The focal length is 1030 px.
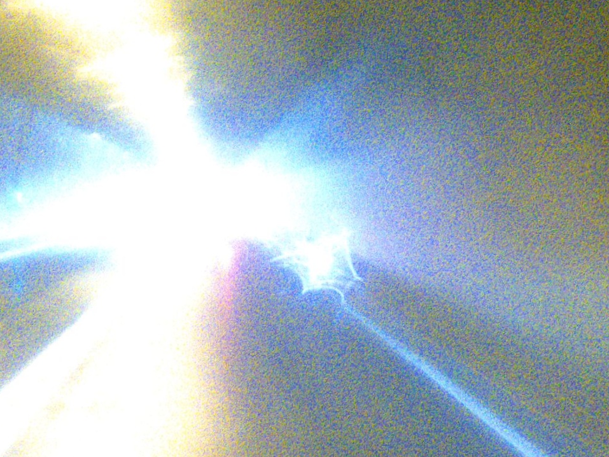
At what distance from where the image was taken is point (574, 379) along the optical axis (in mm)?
8222

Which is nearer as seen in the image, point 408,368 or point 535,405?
point 535,405

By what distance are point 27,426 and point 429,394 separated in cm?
315

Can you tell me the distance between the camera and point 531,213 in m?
12.1

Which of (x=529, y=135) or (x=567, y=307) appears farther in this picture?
(x=529, y=135)

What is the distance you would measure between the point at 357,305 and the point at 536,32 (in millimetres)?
4961

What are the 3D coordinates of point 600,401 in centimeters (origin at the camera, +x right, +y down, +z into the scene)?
(200, 111, 714)

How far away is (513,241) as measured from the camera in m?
13.1

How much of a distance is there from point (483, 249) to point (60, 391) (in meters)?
7.24

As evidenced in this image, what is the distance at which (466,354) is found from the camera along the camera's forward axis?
29.8 ft

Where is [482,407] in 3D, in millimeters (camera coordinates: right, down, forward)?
(1322, 1279, 7847)

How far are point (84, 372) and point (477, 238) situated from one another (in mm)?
6597

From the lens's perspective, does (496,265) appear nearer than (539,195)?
No

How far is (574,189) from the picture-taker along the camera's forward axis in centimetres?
1099

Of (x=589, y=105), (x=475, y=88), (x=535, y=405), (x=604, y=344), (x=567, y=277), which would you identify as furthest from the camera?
(x=475, y=88)

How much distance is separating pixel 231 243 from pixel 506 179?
80.5 ft

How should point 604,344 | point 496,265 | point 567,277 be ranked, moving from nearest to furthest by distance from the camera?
point 604,344 < point 567,277 < point 496,265

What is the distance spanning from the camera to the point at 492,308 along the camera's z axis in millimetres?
12805

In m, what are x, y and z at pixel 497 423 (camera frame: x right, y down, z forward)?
(1.37, 1.32, 7.47)

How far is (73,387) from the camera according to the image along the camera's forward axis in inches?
340

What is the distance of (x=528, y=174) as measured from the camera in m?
12.6

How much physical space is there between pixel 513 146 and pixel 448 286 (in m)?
3.03

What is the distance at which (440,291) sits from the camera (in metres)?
15.1
